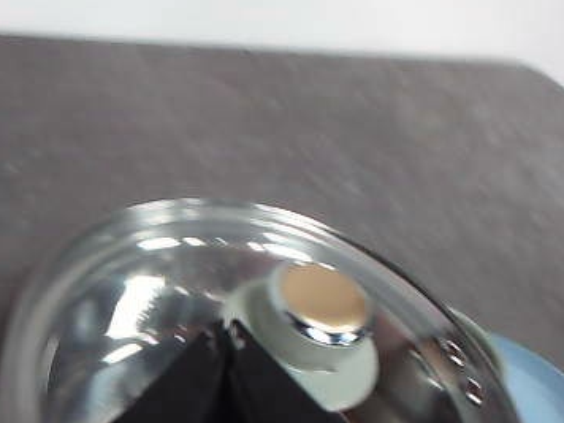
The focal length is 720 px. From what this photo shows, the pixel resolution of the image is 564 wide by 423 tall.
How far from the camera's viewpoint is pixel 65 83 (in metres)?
0.696

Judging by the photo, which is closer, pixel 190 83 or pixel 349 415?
pixel 349 415

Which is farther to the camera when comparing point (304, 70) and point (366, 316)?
point (304, 70)

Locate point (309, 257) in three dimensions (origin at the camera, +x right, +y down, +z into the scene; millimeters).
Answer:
(16, 26, 412)

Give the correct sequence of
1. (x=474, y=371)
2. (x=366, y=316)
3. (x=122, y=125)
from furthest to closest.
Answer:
(x=122, y=125), (x=474, y=371), (x=366, y=316)

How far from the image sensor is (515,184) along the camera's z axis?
84.8cm

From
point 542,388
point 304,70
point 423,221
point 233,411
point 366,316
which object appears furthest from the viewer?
point 304,70

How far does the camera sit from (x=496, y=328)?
25.14 inches

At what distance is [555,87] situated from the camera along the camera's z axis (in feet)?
3.740

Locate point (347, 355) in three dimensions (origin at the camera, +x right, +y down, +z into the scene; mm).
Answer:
(26, 57, 286)

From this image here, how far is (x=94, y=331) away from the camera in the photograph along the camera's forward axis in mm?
347

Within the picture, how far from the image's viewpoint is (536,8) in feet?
3.528

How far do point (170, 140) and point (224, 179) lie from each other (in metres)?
0.068

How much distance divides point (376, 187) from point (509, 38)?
480 mm

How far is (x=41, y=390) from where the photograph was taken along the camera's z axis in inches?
11.52

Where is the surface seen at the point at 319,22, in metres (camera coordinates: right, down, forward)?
(0.047, -0.240, 0.918)

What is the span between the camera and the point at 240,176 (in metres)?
0.678

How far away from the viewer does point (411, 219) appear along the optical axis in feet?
2.365

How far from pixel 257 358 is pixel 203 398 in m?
0.014

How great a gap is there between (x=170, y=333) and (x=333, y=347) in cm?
13.1

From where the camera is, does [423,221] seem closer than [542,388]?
No

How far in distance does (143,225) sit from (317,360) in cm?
13.2

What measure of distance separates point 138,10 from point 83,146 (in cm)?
22.9
